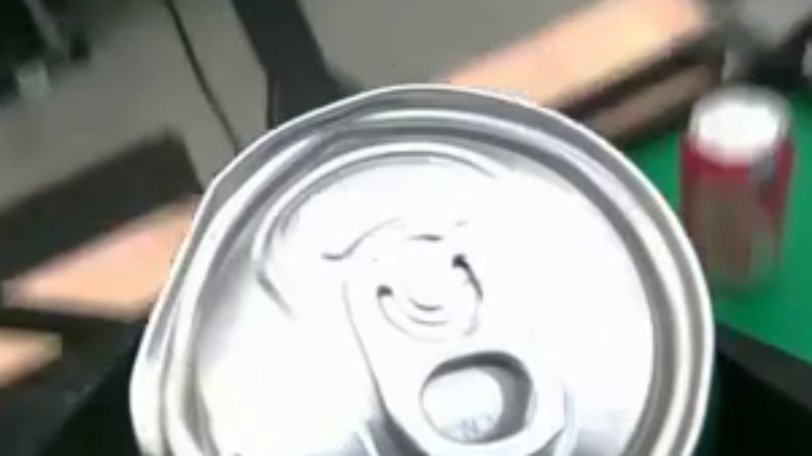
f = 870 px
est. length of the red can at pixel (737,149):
5 inches.
